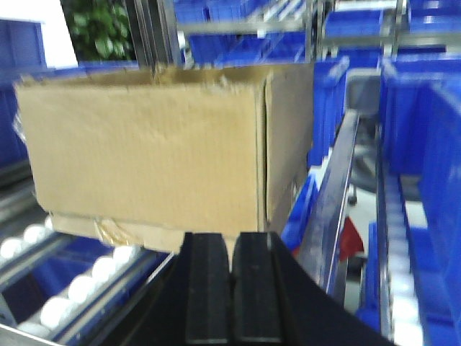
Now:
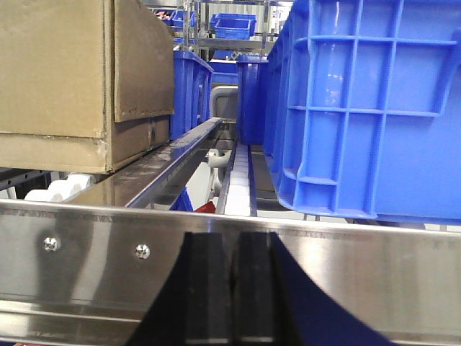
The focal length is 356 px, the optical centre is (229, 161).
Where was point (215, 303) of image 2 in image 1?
on the gripper
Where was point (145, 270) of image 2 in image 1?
out of view
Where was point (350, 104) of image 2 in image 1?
out of view
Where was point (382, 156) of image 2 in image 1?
out of view
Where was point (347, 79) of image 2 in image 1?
out of view
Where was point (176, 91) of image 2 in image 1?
[314, 118]
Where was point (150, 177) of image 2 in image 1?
hidden
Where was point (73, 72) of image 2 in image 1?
[228, 180]
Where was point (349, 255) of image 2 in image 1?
out of view
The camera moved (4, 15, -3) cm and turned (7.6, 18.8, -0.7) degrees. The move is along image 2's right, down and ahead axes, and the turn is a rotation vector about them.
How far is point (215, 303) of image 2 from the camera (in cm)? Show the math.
In image 1: it moves with the camera, so can't triangulate
Depth by eye ≈ 7.9 cm
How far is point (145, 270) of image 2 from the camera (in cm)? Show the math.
In image 1: out of view, so can't triangulate
Depth by eye ≈ 22.0 cm
